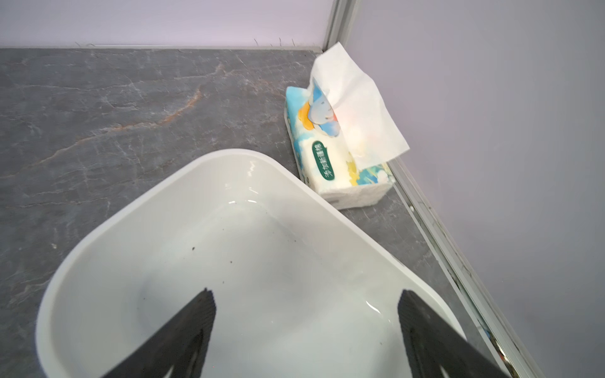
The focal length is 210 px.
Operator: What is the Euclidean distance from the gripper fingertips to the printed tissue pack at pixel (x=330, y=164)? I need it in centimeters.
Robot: About 13.2 cm straight-line.
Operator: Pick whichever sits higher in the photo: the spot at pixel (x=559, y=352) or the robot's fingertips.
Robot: The robot's fingertips are higher in the photo.
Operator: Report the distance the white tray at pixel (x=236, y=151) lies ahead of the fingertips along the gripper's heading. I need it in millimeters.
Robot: Approximately 111 mm.
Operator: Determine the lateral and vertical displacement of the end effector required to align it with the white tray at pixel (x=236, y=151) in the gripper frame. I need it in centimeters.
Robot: Go 5.7 cm to the left and 2.8 cm up.
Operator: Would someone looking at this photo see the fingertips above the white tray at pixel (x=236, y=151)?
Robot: No.
